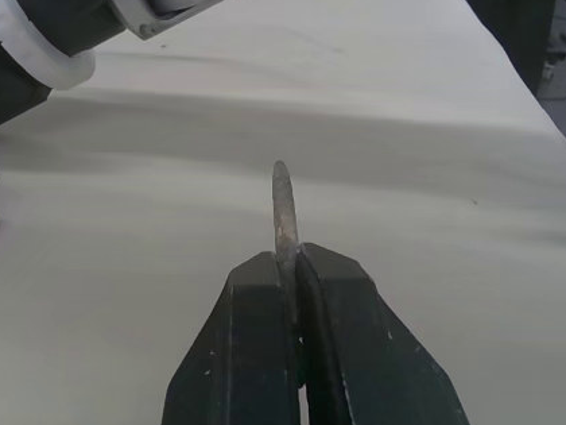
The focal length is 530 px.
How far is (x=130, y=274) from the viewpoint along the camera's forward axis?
16.0 centimetres

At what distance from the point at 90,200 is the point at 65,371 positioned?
0.074 metres

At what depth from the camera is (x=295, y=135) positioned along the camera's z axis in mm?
237

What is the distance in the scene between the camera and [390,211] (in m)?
0.194

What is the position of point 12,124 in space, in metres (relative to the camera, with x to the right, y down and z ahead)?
(-0.119, -0.039, 0.226)

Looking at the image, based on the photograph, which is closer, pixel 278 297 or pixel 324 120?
pixel 278 297

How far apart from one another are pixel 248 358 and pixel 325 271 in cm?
2.1

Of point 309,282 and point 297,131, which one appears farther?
point 297,131

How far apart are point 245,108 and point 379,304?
0.194 meters

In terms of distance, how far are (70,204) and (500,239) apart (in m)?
0.150

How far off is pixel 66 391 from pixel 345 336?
8.7 centimetres

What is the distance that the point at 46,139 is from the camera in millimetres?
218

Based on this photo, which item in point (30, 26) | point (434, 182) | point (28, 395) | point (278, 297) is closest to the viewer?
point (278, 297)

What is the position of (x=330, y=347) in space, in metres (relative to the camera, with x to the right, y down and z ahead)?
(0.006, 0.017, 0.068)

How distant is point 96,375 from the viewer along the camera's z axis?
129 millimetres

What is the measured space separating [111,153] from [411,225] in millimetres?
121

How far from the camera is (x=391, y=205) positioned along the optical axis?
0.197 metres

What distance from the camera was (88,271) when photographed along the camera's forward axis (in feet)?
0.524

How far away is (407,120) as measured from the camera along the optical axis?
0.255m

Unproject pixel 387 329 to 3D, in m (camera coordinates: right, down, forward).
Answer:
(0.014, 0.015, 0.071)

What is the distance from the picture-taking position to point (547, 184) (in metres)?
0.217

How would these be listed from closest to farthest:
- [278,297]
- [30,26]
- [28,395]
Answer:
[278,297] → [28,395] → [30,26]

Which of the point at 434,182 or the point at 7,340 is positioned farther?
the point at 434,182
